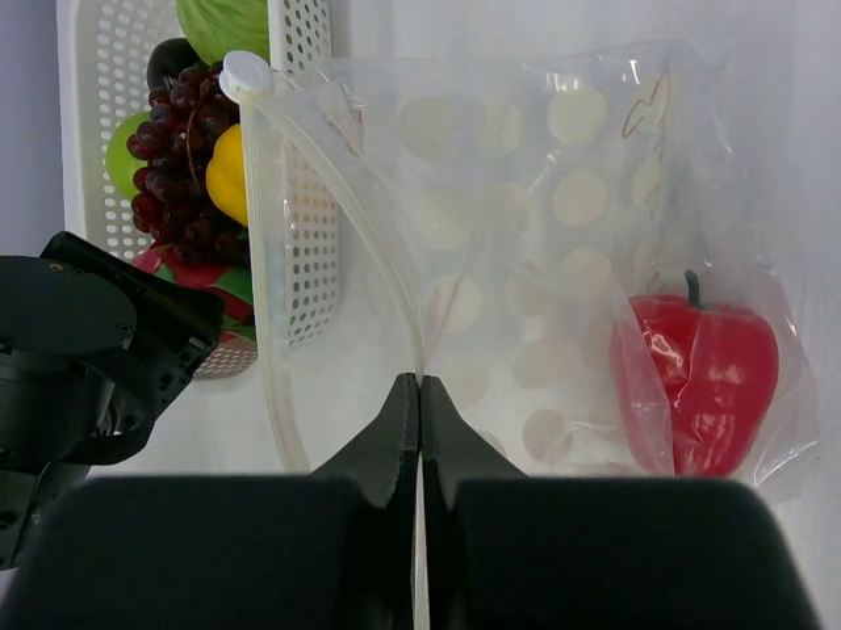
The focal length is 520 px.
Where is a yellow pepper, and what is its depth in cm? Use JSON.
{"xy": [226, 169], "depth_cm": 35.7}
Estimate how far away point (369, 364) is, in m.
0.40
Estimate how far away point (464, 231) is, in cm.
34.0
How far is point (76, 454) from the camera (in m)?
0.21
